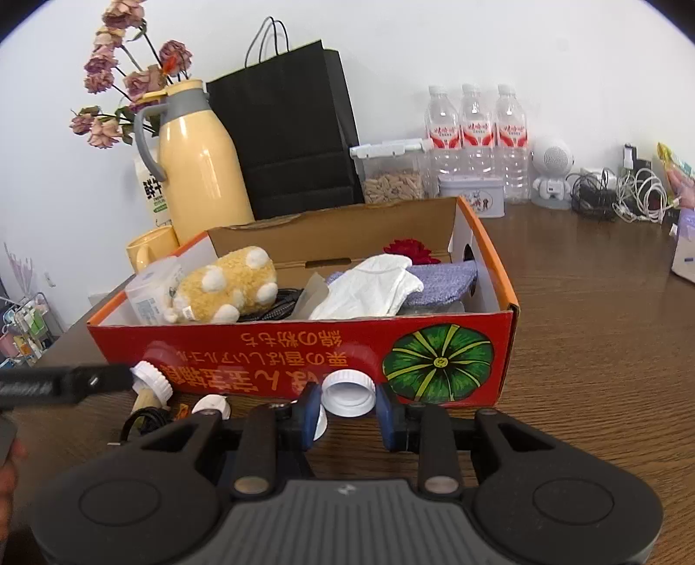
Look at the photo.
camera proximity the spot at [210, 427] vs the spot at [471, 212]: the spot at [210, 427]
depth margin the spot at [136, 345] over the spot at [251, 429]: 13.1 centimetres
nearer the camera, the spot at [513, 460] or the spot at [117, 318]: the spot at [513, 460]
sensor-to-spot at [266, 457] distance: 6.6 centimetres
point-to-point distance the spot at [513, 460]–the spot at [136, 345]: 24.9 centimetres
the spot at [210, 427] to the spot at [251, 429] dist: 1.2 centimetres
